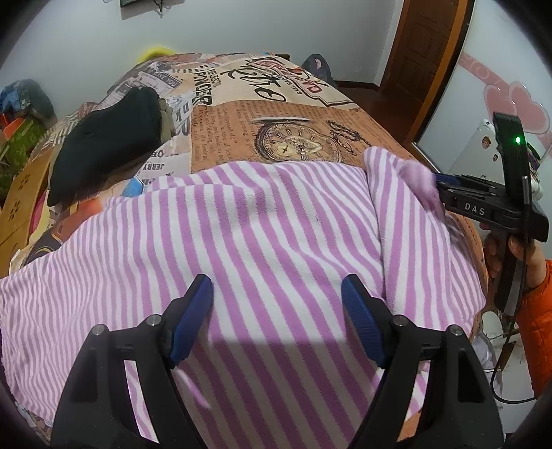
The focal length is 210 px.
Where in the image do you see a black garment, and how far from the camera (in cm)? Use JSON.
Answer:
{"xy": [107, 138], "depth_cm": 24.9}

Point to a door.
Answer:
(428,52)

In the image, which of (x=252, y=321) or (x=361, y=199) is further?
(x=361, y=199)

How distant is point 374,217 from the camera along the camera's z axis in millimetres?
165

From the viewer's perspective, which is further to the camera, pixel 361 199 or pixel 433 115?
pixel 433 115

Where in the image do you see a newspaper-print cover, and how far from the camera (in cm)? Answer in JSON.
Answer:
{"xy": [286, 114], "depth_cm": 34.7}

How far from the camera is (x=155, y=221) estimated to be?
133 mm

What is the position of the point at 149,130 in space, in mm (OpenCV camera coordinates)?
(-194, -143, 262)

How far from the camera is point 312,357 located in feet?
0.32

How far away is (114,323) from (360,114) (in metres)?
0.55

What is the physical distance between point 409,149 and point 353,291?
1583 mm

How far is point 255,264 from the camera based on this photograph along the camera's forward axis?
0.415 ft

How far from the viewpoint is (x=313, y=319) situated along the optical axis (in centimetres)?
10.9

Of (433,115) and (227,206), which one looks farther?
(433,115)

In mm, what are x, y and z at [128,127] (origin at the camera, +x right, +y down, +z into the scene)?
(-242, -157, 259)

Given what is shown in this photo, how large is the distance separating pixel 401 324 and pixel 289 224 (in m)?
0.10

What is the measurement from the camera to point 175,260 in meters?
0.12

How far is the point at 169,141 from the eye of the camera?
27.8 cm

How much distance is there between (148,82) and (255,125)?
0.47 meters

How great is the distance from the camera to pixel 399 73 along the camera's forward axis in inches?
58.90

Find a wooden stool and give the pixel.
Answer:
[21, 193]
